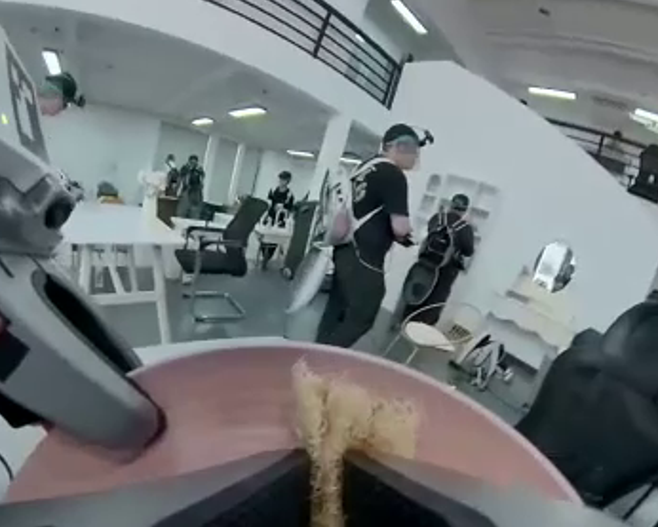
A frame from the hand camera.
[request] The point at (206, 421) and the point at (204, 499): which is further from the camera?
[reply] The point at (206, 421)
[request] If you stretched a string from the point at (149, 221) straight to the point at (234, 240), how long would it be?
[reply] 2.8 ft
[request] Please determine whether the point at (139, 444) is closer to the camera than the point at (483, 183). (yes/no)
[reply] Yes
